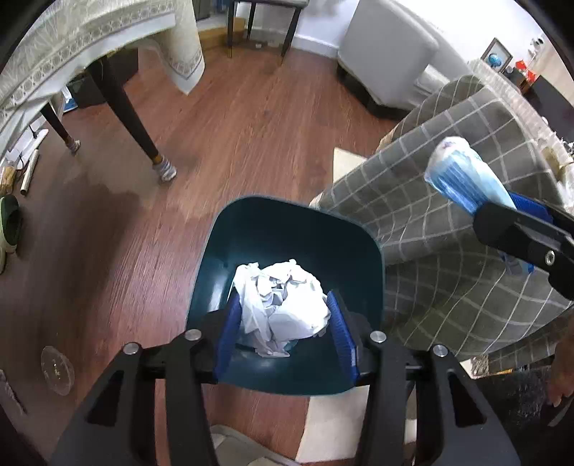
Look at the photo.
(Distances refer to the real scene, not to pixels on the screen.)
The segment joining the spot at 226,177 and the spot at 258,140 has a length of 0.189m.
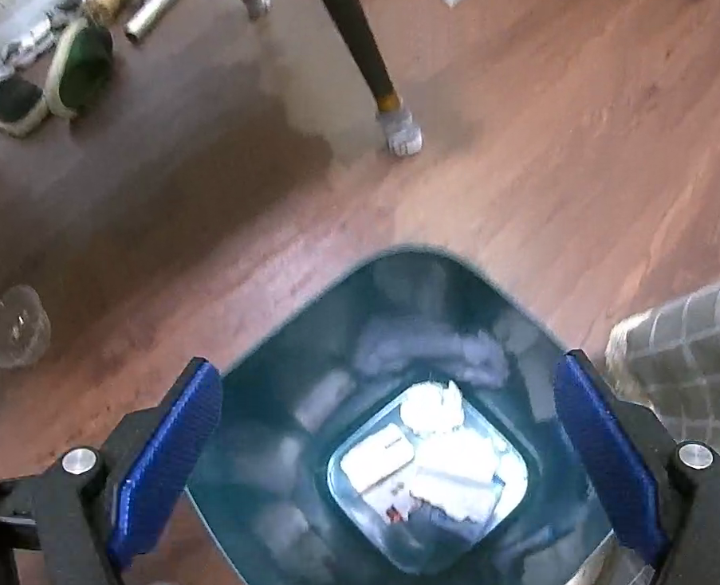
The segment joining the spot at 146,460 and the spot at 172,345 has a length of 0.588m.
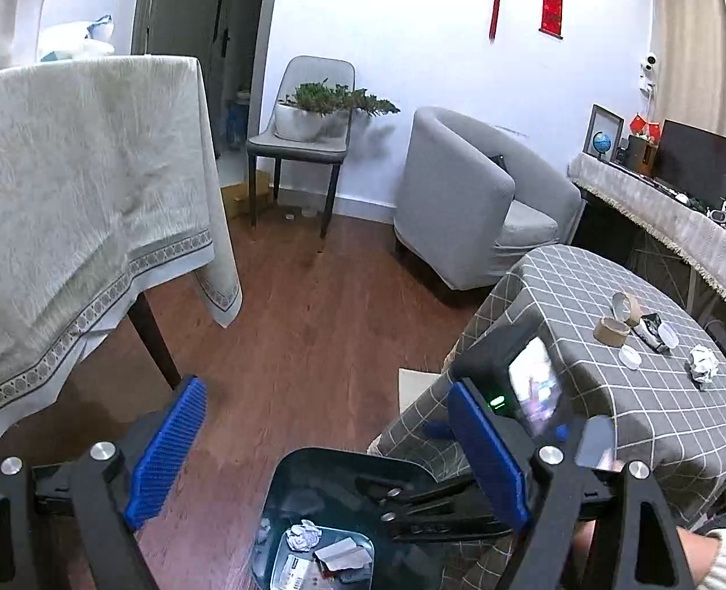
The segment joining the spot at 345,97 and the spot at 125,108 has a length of 1.314m.
